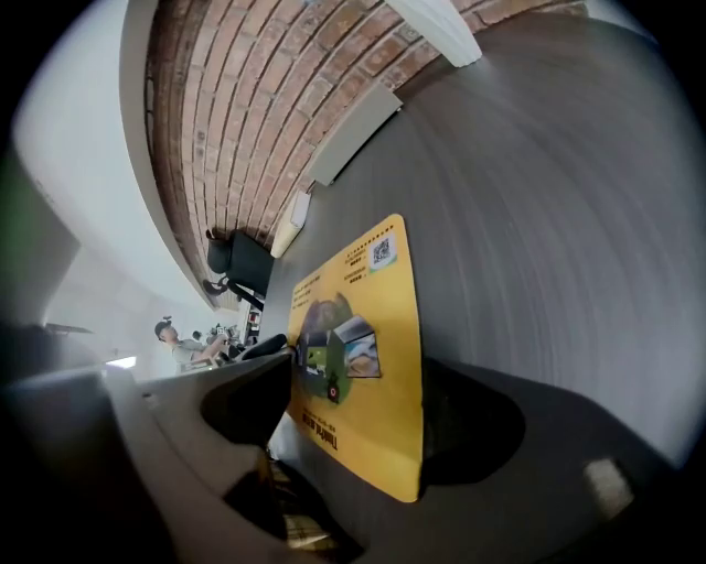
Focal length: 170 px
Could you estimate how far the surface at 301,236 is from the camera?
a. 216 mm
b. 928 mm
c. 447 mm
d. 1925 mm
c.
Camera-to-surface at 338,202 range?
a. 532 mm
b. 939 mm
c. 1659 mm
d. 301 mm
d.
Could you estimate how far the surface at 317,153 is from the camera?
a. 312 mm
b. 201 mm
a.
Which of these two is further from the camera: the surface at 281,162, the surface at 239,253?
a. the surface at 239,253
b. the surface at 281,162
a.
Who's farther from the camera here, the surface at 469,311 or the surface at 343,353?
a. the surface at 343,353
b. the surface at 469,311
a.
